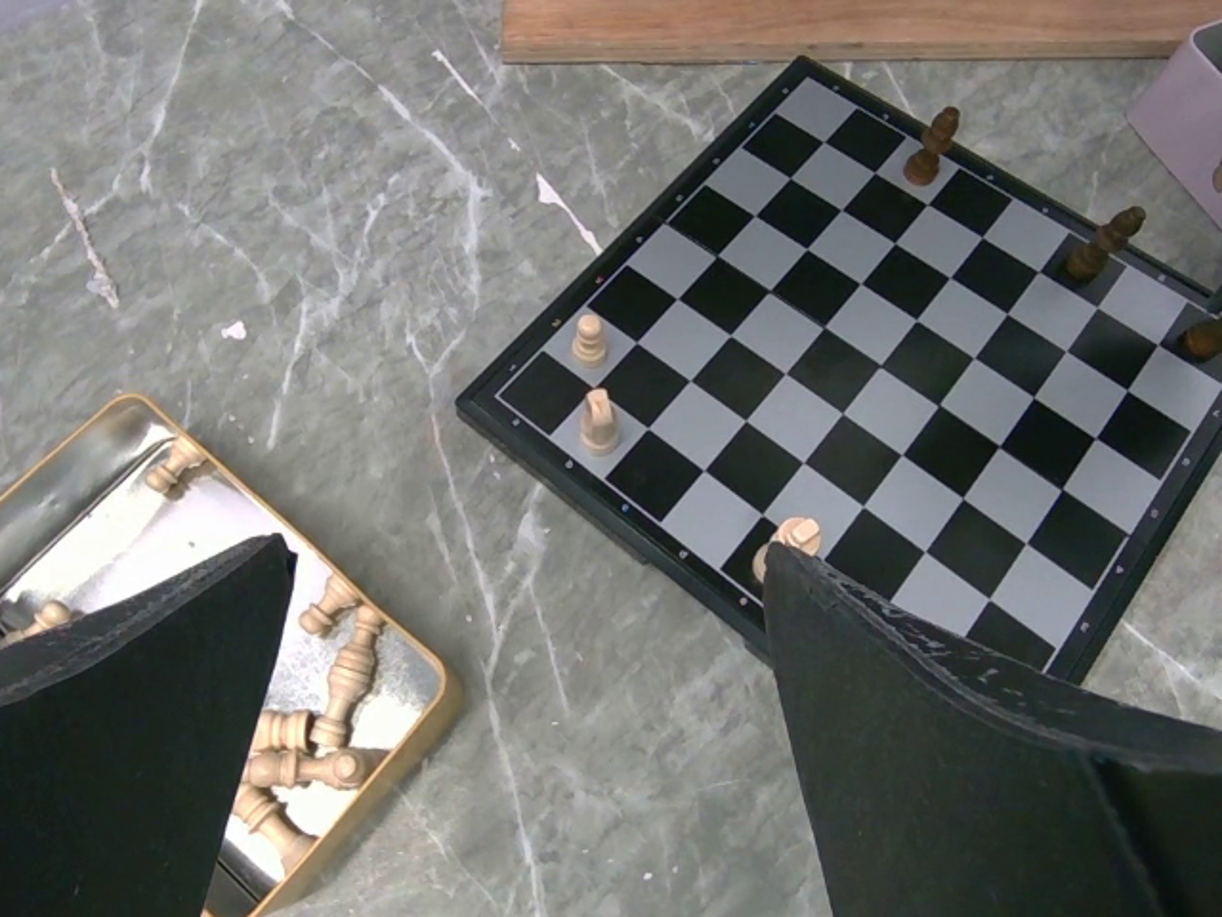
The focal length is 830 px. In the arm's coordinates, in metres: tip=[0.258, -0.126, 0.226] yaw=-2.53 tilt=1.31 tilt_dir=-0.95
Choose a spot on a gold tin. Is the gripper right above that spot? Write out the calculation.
Gold tin: at (21, 493)
Where the gripper would land: (548, 716)
Offset right in the picture ≈ -0.223 m
Offset up in the picture ≈ 0.082 m
Picture right, in the arm's axes = (cos(yaw), sin(yaw)) = (cos(-2.53), sin(-2.53)) = (-0.819, -0.574)
Picture up, in the arm's axes = (-sin(yaw), cos(yaw)) = (0.574, -0.819)
Move = offset right * picture right + offset up * picture up = -0.223 * (-0.819, -0.574) + 0.082 * (0.574, -0.819) = (0.230, 0.061) m
Goal = tip + move = (0.258, -0.126) + (0.230, 0.061) = (0.488, -0.065) m
Length of the move = sqrt(0.230^2 + 0.061^2) = 0.238 m
Lined up (within 0.02 m)? 0.238 >= 0.02, so no
